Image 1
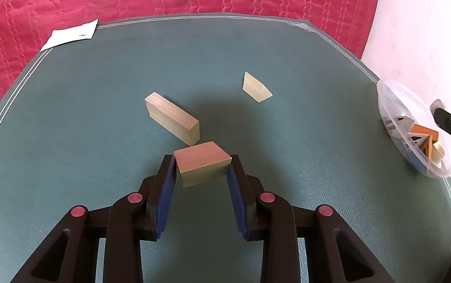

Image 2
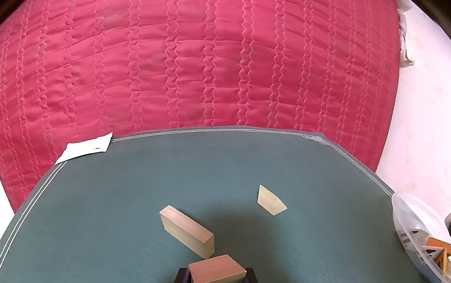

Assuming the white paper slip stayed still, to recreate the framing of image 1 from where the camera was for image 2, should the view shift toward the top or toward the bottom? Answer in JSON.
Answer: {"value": "toward the bottom"}
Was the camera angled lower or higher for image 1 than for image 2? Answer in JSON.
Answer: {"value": "lower"}
